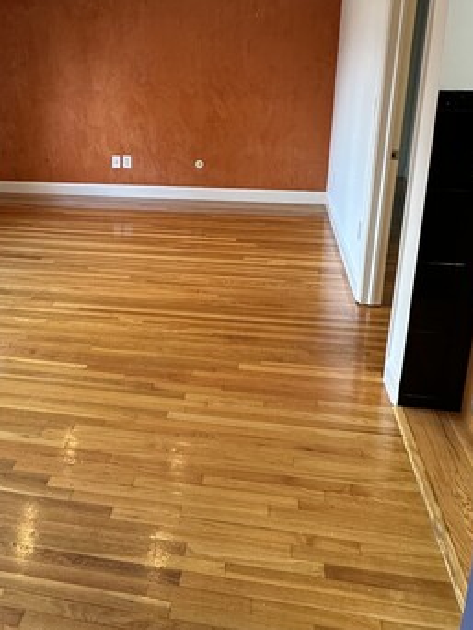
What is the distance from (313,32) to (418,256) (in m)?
3.83

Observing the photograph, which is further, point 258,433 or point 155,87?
point 155,87

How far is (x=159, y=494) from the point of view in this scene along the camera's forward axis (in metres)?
2.22

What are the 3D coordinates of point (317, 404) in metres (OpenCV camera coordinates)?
(0.32, 0.37, 2.86)

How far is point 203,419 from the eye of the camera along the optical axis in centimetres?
267

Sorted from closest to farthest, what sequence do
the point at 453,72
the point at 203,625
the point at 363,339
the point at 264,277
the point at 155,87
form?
the point at 203,625, the point at 453,72, the point at 363,339, the point at 264,277, the point at 155,87

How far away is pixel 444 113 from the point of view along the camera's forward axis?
7.47ft

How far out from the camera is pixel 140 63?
5670mm

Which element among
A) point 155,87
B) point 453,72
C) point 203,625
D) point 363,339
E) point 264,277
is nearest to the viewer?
point 203,625

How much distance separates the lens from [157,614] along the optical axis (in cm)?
179

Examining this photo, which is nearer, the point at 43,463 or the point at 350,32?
the point at 43,463

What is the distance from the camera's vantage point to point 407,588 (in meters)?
1.99

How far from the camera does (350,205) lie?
4584 millimetres

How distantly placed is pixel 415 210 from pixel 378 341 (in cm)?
108

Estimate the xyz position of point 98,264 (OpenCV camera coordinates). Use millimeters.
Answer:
(-1059, -401, 4376)

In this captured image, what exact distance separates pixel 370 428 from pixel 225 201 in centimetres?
387

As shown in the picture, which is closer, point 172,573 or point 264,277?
point 172,573

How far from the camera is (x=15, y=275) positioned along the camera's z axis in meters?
4.08

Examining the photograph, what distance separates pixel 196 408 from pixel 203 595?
97 centimetres

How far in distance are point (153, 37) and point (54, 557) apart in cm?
505

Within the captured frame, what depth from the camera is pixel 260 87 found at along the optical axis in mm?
5735

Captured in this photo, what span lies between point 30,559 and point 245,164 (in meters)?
4.81

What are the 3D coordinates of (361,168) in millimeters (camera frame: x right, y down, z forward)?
(792, -1014, 4154)
